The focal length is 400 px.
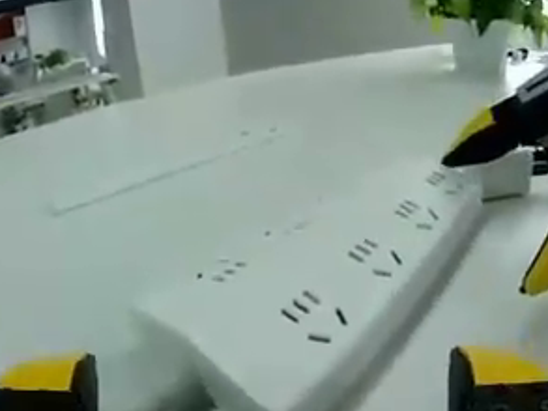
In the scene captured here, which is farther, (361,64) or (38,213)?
(361,64)

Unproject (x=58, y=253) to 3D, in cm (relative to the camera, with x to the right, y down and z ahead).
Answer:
(-15.9, 3.8, 26.3)

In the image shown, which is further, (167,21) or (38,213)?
(167,21)

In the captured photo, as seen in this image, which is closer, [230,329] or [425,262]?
[230,329]

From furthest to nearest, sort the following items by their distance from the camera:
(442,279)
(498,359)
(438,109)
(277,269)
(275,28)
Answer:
(275,28), (438,109), (442,279), (277,269), (498,359)

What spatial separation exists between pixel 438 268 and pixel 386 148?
233 millimetres

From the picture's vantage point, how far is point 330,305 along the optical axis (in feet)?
0.459

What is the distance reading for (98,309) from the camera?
0.204 metres

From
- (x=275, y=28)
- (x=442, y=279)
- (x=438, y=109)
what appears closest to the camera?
(x=442, y=279)

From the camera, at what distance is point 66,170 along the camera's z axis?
0.444 metres

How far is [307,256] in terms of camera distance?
0.540 ft

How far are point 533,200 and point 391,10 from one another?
8.238 ft

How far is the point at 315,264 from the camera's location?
15.9 cm

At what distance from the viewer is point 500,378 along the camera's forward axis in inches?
3.37

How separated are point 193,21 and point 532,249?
298.1cm

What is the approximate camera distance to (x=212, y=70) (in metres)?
2.936

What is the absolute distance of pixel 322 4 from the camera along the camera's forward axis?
2.726 meters

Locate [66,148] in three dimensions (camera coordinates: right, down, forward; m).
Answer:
(-0.322, -0.084, 0.550)

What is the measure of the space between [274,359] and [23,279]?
0.675ft

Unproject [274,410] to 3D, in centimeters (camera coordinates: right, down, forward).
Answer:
(0.0, 6.2, 10.8)

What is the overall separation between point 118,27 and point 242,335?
3.022m

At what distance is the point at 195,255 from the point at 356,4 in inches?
108.37

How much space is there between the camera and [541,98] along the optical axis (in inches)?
8.12
